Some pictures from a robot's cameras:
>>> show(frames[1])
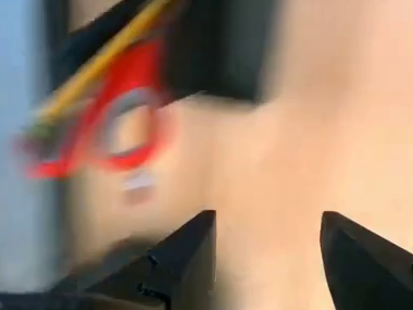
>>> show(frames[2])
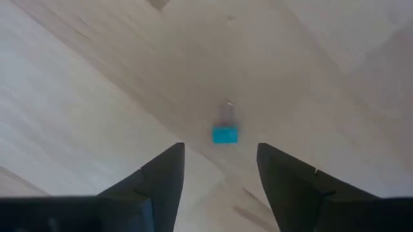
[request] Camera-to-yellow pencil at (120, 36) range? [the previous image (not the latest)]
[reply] 7.7 in
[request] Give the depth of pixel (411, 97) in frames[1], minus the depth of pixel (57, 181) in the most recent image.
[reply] 4.0 in
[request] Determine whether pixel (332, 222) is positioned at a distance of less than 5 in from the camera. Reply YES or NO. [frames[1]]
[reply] YES
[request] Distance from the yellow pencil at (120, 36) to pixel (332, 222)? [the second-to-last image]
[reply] 6.1 in
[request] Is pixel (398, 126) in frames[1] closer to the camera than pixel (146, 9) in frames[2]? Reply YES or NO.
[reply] NO
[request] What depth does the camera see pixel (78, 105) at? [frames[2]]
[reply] 4.8 in
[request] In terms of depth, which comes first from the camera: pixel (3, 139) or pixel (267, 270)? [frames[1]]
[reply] Pixel (267, 270)
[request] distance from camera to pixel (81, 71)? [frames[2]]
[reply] 4.6 in
